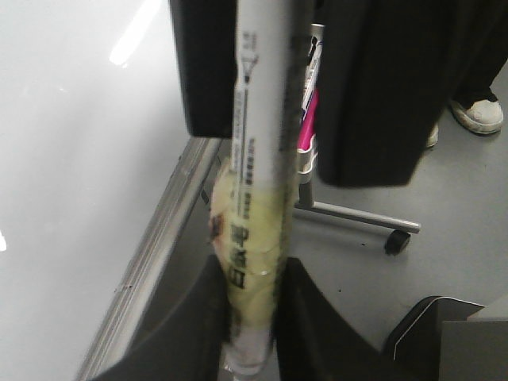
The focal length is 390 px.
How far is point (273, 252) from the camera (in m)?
0.094
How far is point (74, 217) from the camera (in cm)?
18.2
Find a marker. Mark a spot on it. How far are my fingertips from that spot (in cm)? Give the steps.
Where the fingertips would meet: at (253, 285), depth: about 11.6 cm
Marker: at (261, 159), depth: about 8.4 cm
Forward = object depth - fingertip depth = 8.4 - 11.6 = -3.2 cm
Right of the fingertips: about 0.2 cm
Down from the fingertips: about -3.6 cm
Total distance = sqrt(forward^2 + right^2 + down^2) = sqrt((-3.2)^2 + 0.2^2 + (-3.6)^2) = 4.8 cm
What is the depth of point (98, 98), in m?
0.196
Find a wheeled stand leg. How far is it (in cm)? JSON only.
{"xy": [389, 239], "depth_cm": 99.7}
